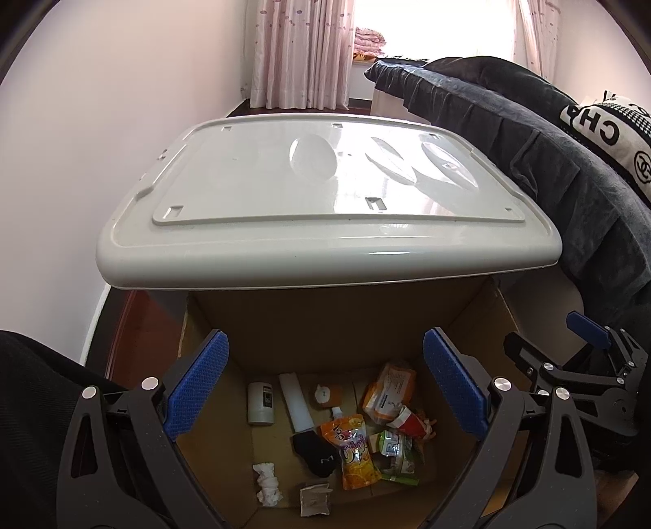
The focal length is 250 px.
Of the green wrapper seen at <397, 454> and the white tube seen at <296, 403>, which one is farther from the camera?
the white tube
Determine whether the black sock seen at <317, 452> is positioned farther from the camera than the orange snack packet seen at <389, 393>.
nope
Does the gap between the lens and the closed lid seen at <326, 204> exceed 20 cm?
yep
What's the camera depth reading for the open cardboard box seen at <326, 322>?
29.4 cm
